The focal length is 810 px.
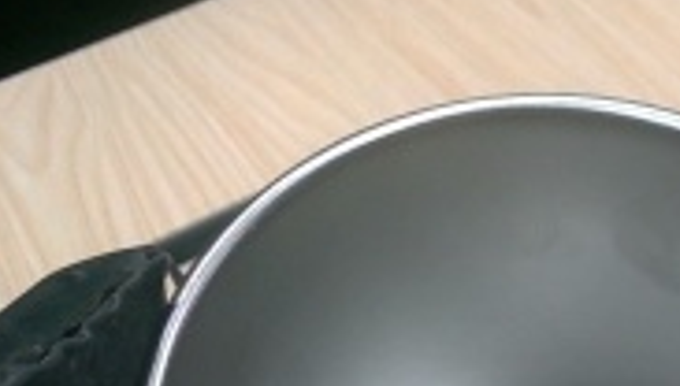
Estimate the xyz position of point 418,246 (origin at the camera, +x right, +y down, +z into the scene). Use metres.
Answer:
(0.010, 0.006, 0.096)

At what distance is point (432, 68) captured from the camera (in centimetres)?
39.2

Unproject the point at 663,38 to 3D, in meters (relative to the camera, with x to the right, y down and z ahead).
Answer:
(0.157, -0.075, 0.377)

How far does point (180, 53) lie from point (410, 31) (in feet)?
0.39

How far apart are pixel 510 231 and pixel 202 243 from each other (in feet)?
0.40

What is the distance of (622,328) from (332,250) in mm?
37

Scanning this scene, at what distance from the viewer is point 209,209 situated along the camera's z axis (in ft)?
1.16

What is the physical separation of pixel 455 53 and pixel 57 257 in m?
0.20

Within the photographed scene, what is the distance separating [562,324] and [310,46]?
0.34m

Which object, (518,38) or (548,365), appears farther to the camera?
(518,38)

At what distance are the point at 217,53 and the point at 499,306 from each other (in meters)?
0.35

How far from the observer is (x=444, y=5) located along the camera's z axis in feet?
1.39

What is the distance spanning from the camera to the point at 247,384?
8.7 cm

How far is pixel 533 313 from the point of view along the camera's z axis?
9.9 centimetres

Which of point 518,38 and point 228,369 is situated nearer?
point 228,369

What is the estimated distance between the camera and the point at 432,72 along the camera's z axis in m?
0.39

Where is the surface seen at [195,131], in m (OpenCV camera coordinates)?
(-0.065, -0.028, 0.389)

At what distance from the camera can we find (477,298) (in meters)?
0.10

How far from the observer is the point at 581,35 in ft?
1.28

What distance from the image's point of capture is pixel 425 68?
1.288 feet
